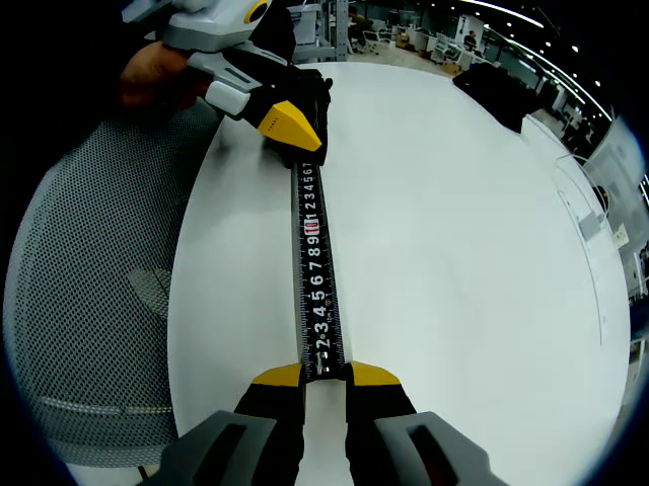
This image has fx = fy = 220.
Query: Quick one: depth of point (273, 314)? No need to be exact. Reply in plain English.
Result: I'd estimate 14 centimeters.
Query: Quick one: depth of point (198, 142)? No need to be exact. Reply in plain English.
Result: I'd estimate 23 centimeters.
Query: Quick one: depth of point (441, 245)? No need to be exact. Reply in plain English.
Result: I'd estimate 15 centimeters.
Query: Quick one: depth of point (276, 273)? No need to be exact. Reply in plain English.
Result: I'd estimate 15 centimeters.
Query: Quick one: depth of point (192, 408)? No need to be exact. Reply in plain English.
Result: I'd estimate 11 centimeters.
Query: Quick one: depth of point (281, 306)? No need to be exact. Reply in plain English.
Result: I'd estimate 14 centimeters.
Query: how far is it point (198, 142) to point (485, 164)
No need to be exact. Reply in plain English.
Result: Close to 38 centimeters.
